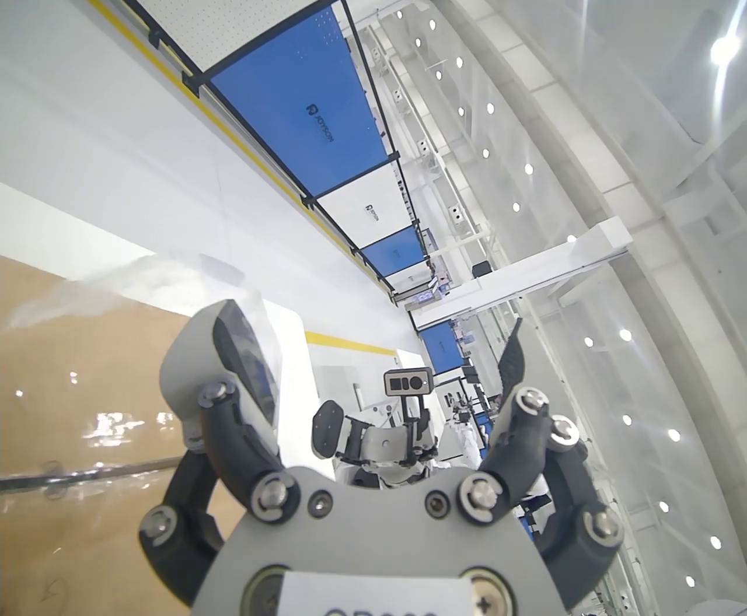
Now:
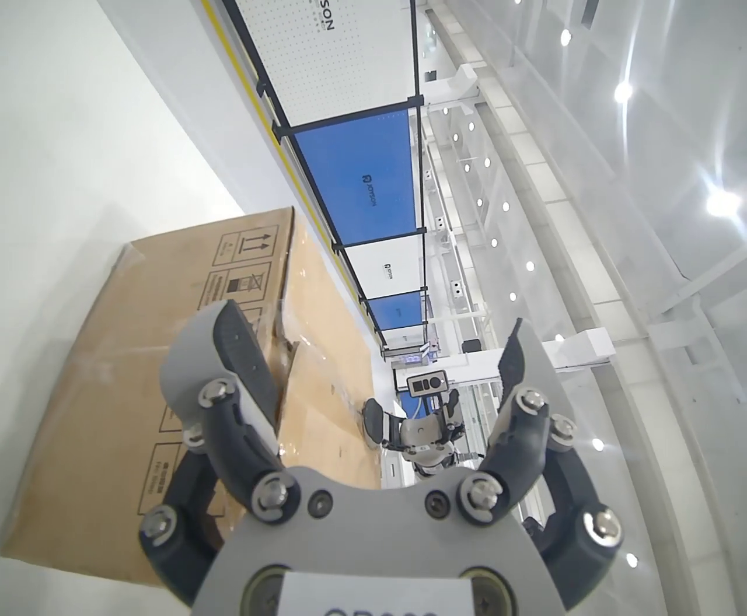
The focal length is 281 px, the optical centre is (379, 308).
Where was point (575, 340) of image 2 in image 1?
[588, 237]
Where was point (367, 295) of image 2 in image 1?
[359, 244]
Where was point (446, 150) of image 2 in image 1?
[411, 61]
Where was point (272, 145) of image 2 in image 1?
[189, 101]
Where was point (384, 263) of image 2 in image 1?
[364, 206]
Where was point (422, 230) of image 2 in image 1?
[395, 155]
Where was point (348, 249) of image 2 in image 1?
[321, 201]
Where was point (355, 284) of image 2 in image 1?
[342, 236]
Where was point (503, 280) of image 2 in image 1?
[503, 192]
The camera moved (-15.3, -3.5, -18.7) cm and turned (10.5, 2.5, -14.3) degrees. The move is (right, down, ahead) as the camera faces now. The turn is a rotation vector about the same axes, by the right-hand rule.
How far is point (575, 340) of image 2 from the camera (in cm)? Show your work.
Same point in image 1: (588, 237)
Lens distortion: small
Without the rotation = (588, 237) rotated by (-10.5, -2.5, 14.3) degrees = (572, 340)
Shift in x = 572 - 575 = -3 px, too small to triangulate
Estimated depth: about 508.1 cm
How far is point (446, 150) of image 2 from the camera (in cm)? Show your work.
Same point in image 1: (411, 61)
Lens distortion: too large to triangulate
Estimated depth: about 818.8 cm
